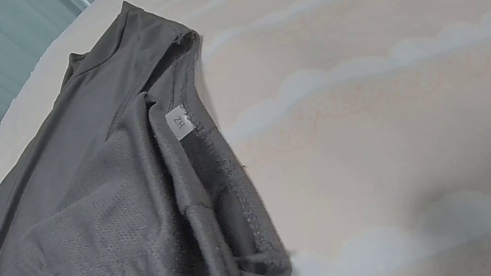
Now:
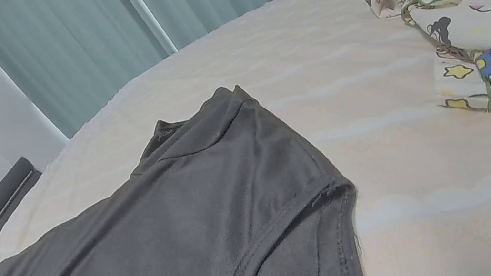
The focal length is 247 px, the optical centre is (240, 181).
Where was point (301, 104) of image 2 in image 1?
[178, 3]
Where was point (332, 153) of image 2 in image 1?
[192, 23]
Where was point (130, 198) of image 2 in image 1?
[54, 117]
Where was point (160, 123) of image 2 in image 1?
[72, 55]
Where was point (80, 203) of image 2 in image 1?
[20, 153]
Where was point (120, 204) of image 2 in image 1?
[48, 124]
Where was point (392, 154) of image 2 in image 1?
[233, 8]
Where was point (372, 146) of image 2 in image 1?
[220, 9]
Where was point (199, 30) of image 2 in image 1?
out of view
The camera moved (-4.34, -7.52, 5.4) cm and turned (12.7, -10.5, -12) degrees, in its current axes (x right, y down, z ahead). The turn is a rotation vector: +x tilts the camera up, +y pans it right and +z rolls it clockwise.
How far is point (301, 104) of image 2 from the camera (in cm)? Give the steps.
Match in image 1: (178, 3)
Lens distortion: too large to triangulate
Depth by eye ≈ 22.8 cm
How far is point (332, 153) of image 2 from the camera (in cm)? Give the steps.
Match in image 1: (192, 23)
Lens distortion: too large to triangulate
Depth by eye ≈ 16.7 cm
